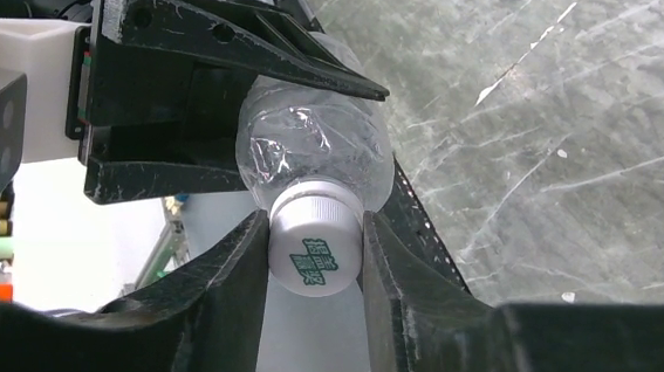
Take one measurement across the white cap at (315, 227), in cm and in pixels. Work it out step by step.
True span: about 3.6 cm
Edge pixels: (315, 181), (315, 296)
Apparent span = 296 - 181 = 115 px
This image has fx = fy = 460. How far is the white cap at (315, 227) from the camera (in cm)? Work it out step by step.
Depth = focal length * true span / apparent span = 460 * 3.6 / 115 = 14.4 cm
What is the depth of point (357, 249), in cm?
13.8
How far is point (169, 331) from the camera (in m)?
0.06
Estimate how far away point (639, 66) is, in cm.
31.1
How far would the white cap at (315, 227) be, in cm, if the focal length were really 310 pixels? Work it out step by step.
Depth = focal length * true span / apparent span = 310 * 3.6 / 115 = 9.7 cm
